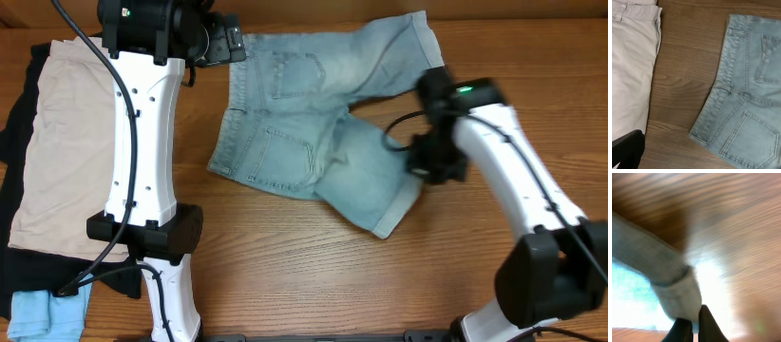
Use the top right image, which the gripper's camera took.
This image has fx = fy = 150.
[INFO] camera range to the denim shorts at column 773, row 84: 39.0 cm
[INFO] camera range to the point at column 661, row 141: 41.2 cm
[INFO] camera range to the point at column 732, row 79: 40.5 cm
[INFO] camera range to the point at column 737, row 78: 40.3 cm
